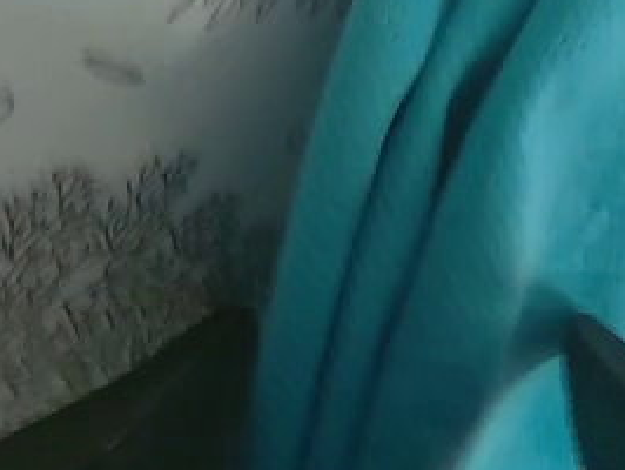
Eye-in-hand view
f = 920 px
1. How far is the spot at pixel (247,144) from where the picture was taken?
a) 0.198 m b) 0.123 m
b) 0.123 m
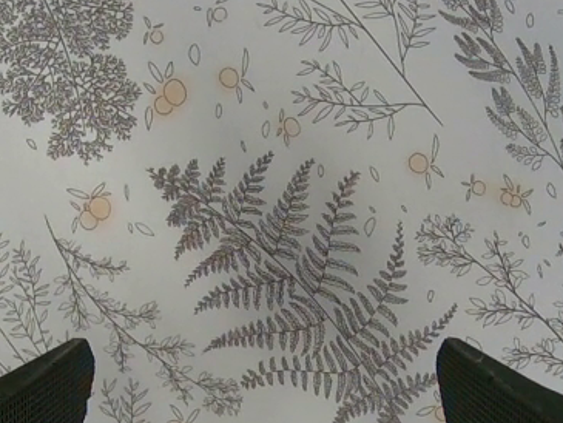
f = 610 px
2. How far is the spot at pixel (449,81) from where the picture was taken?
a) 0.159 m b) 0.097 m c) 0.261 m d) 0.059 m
c) 0.261 m
